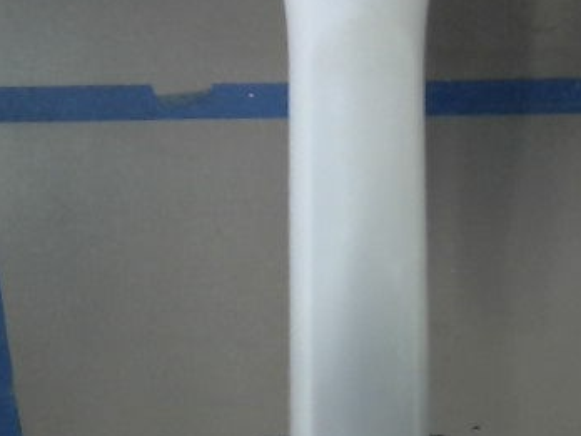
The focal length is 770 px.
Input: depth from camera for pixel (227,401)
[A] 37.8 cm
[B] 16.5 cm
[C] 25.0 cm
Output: C
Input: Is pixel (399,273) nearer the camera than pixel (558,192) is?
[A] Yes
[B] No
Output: A
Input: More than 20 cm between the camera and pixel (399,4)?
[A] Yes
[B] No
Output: B
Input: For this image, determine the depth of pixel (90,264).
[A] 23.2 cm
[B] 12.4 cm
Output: A
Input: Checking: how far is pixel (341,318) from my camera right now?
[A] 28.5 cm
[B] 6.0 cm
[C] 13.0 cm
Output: C
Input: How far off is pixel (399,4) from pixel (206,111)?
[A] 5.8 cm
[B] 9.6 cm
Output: B
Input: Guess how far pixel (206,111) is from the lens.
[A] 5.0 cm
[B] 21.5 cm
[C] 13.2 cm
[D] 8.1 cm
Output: B
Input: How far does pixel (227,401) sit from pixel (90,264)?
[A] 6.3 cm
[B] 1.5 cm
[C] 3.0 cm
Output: A
